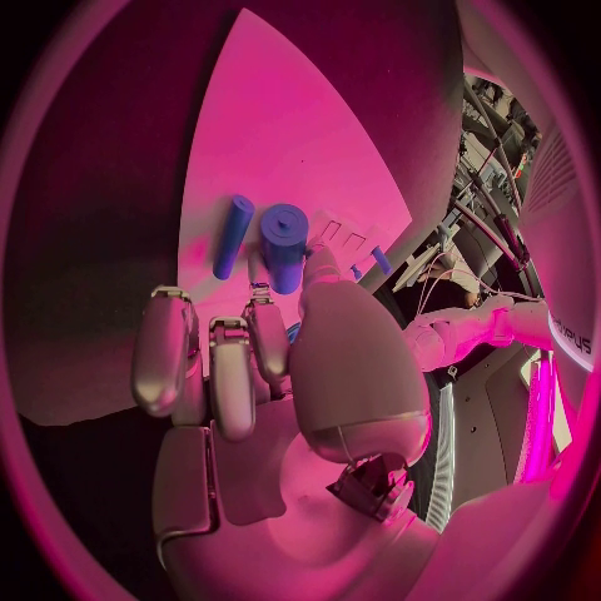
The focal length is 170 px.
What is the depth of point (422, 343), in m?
0.308
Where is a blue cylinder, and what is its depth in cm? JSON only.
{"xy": [284, 246], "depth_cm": 10.8}
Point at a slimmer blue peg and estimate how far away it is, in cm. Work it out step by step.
Pixel: (231, 233)
Edge pixels: (216, 277), (245, 198)
Span in pixels = √((245 - 216)² + (277 - 198)²) = 84 px
Actual span ≈ 4.8 cm
Distance from the camera = focal length · actual span / span in pixels = 170 · 4.8 / 84 = 9.7 cm
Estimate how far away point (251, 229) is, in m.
0.117
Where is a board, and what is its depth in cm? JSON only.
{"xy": [289, 139], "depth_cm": 8.1}
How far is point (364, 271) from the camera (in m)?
0.356
